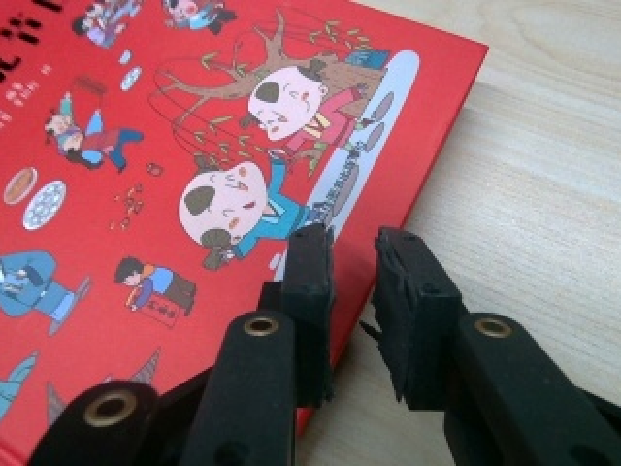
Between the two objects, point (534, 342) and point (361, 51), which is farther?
point (361, 51)

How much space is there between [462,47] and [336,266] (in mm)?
83

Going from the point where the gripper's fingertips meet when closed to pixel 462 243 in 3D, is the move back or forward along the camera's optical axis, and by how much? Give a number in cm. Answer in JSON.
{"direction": "forward", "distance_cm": 1.9}

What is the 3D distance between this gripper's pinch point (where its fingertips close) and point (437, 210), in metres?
0.043

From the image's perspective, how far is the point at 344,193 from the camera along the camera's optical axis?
11.3 cm

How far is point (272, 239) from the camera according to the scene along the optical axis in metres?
0.110

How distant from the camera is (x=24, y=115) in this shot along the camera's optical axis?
0.500ft

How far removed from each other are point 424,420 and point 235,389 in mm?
78

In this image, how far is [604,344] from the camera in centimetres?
11.3

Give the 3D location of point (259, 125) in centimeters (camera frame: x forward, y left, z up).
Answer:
(12.9, 1.6, 3.3)

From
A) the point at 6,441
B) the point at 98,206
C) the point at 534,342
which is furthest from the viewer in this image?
the point at 98,206

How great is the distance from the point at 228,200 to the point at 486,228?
0.263ft

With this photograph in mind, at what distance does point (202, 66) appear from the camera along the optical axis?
14.7 centimetres

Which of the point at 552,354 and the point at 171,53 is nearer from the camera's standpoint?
the point at 552,354

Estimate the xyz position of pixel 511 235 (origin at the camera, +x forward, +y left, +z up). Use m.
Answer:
(0.130, -0.062, -0.001)

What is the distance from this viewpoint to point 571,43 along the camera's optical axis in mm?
156

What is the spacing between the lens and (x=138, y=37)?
0.161 metres

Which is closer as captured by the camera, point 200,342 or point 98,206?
point 200,342

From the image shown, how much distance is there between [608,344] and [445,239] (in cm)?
5.2

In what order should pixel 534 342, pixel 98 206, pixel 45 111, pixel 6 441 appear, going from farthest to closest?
pixel 45 111, pixel 98 206, pixel 6 441, pixel 534 342

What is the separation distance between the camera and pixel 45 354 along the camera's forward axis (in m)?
0.104

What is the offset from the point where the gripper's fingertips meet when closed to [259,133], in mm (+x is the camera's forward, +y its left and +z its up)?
(15, 25, 37)

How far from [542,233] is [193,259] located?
0.340 feet

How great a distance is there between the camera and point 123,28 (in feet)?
0.537

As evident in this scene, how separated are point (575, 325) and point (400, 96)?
82 mm

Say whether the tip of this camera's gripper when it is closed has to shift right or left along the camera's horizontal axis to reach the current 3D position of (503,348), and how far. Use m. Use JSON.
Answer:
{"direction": "right", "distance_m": 0.019}

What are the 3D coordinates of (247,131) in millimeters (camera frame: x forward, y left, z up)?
(129, 19, 31)
